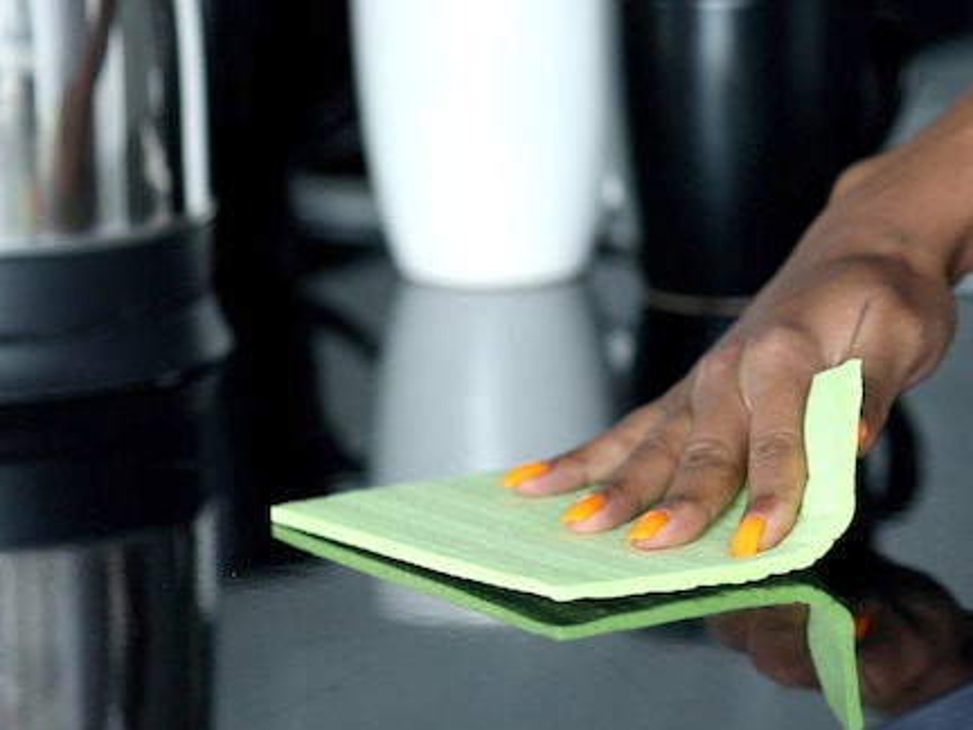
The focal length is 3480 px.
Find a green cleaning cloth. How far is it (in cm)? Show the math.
Position in the image: (591, 559)
Edges: (275, 523), (852, 496)
Span in pixels = √((852 − 275)² + (523 − 496)²) = 578 px
True span ≈ 20.0 cm
Depth = focal length × true span / span in pixels = 3480 × 20.0 / 578 = 120.4 cm
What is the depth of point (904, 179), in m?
1.380
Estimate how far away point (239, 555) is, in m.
1.234
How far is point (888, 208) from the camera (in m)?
1.364
